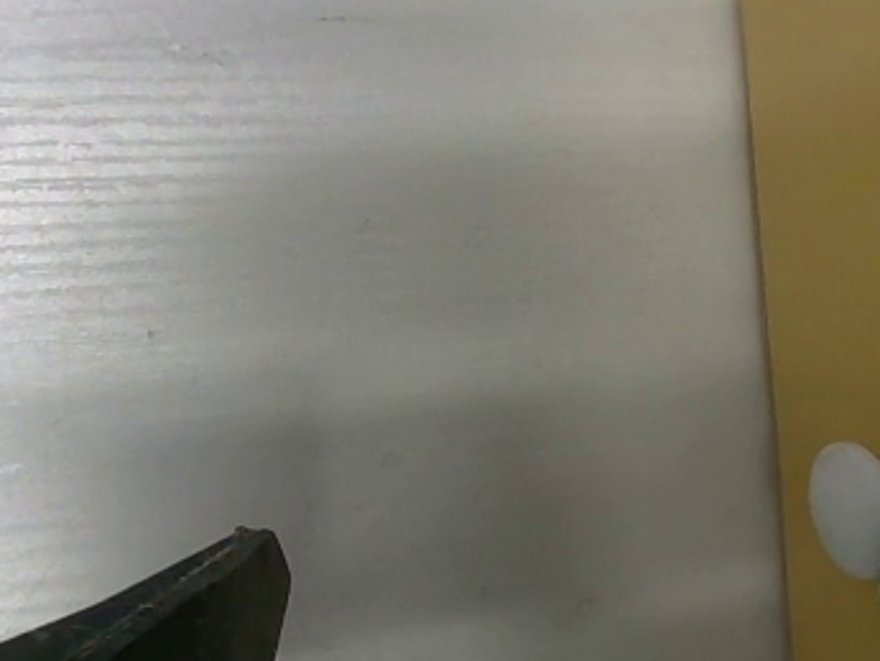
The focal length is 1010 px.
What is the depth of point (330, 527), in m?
0.170
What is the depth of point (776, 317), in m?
0.177
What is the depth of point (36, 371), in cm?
15.2
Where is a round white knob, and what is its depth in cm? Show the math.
Pixel: (855, 506)
Endpoints: (855, 445), (855, 575)
Span in the image = 575 - 445 = 130 px
Physical span ~ 2.0 cm
Distance from the camera = focal length * physical span / span in the image = 1010 * 2.0 / 130 = 15.5 cm
